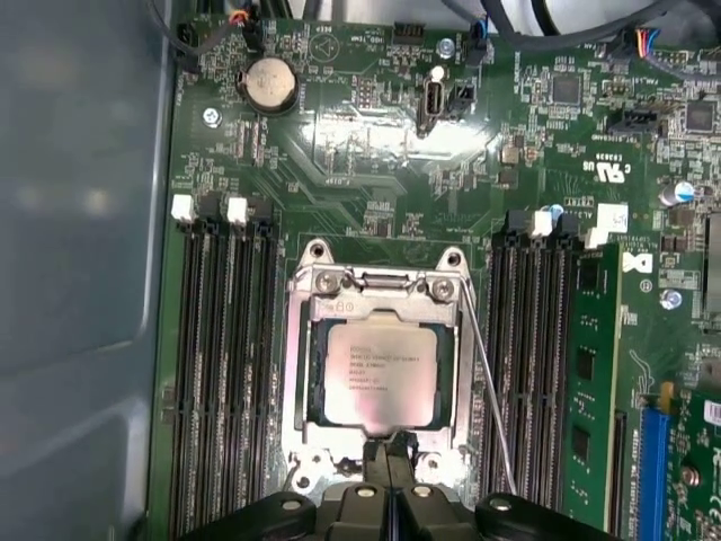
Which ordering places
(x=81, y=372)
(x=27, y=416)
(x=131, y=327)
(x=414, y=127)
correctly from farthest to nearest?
(x=414, y=127)
(x=131, y=327)
(x=81, y=372)
(x=27, y=416)

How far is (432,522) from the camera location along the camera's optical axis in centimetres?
9.4

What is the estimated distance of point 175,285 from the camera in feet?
0.59

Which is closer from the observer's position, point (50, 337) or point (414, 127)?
point (50, 337)

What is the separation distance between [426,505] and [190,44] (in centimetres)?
18.2

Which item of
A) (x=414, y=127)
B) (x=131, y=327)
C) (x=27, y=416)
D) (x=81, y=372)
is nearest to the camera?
(x=27, y=416)

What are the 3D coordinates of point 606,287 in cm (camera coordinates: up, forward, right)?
(-0.4, 15.9, 8.9)

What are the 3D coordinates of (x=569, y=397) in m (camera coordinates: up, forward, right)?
(-0.049, 0.179, 0.085)

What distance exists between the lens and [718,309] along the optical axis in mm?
182

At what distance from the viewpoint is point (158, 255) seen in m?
0.18

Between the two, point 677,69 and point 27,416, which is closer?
point 27,416

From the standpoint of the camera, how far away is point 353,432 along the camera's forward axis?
0.573 feet

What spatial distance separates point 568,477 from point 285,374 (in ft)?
0.39

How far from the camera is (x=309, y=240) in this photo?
0.604 feet

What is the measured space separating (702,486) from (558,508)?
0.168 ft

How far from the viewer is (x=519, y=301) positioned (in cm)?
18.2

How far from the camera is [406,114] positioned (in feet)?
0.61

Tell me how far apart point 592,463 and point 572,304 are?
6.0 cm

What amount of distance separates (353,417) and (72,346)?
3.93 inches

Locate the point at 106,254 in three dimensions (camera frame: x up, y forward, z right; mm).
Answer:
(7, 146, -83)

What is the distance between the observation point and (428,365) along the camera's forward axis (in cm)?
17.6

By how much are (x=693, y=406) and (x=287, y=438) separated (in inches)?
6.10
